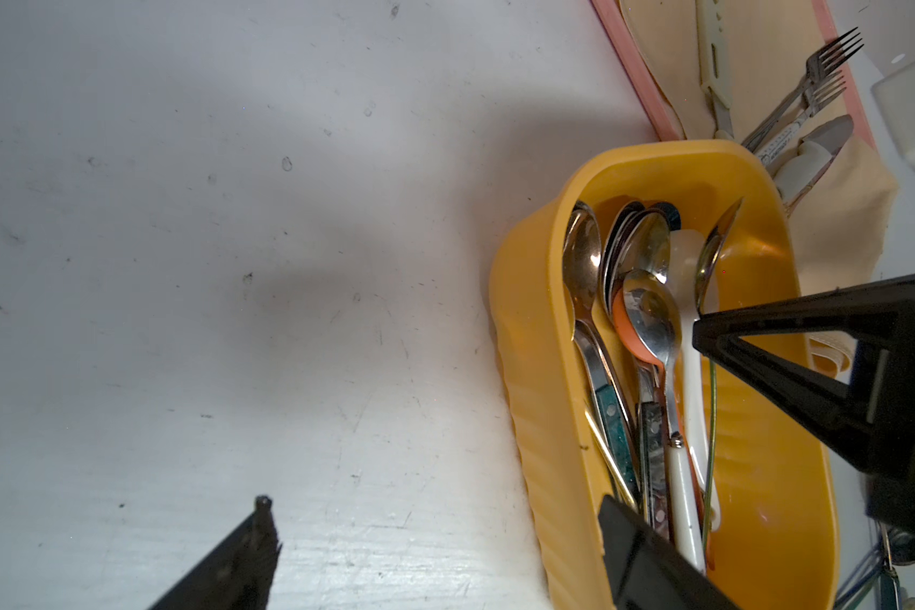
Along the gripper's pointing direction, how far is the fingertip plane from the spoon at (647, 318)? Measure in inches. around 4.3 in
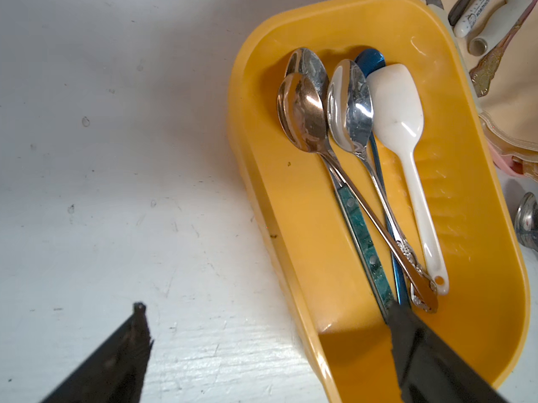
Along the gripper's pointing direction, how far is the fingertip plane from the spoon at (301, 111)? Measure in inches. around 4.8 in
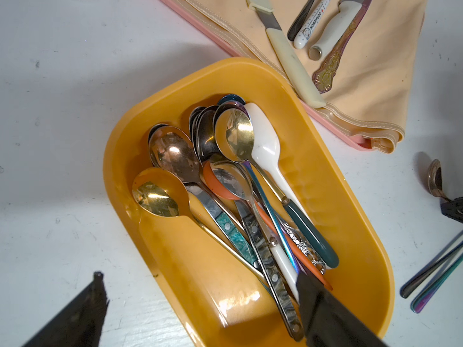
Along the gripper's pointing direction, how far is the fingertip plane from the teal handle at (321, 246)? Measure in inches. around 3.8 in
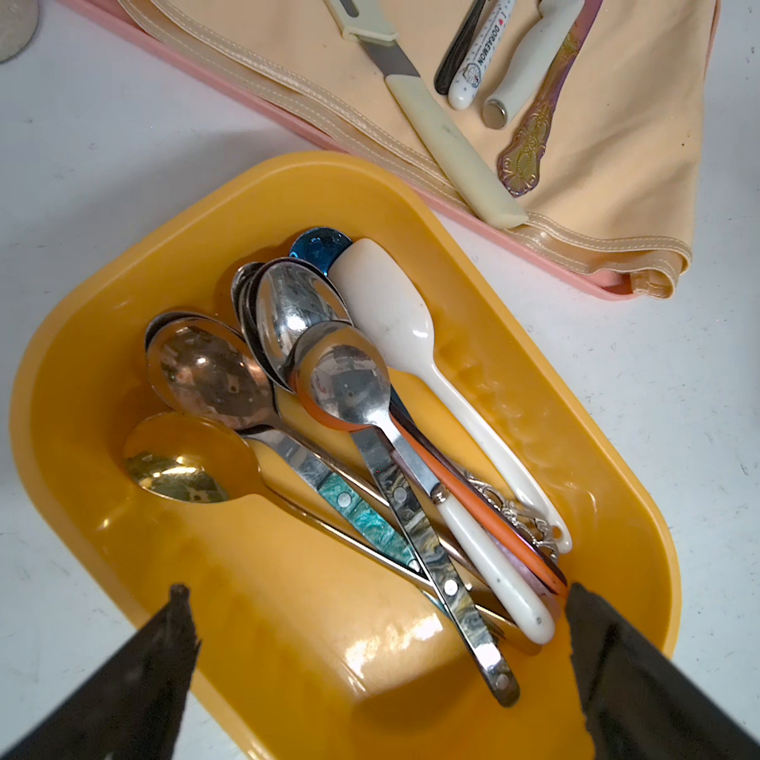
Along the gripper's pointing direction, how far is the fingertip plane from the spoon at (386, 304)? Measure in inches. around 5.1 in
